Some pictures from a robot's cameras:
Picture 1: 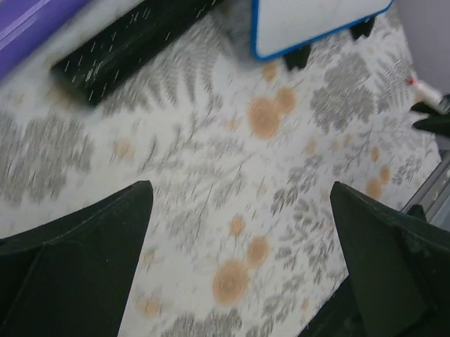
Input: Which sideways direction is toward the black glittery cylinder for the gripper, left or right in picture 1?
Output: Left
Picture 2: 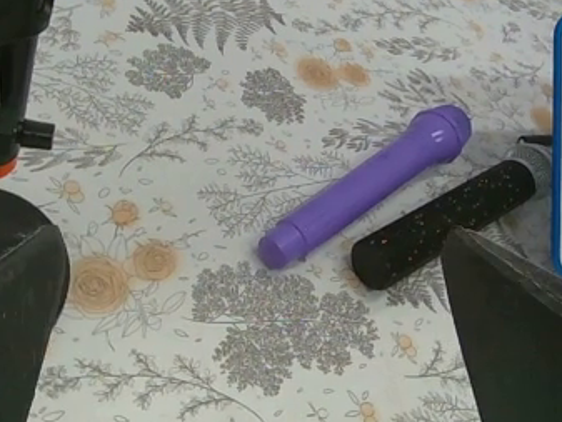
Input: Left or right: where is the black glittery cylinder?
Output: Right
